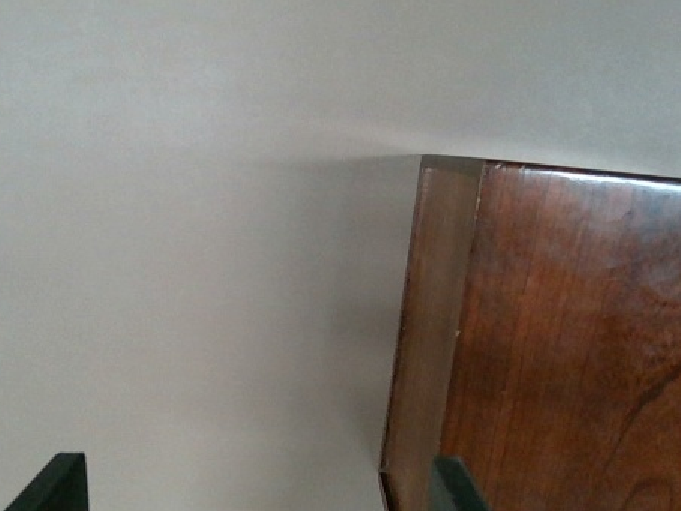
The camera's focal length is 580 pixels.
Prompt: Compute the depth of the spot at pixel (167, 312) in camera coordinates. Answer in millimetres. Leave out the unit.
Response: 595

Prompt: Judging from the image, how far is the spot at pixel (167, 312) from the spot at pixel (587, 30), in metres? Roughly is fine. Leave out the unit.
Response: 0.49

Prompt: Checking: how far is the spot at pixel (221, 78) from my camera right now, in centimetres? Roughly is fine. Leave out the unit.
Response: 56

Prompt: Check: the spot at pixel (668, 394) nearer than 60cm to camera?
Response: Yes.

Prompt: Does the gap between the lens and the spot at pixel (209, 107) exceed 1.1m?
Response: No.

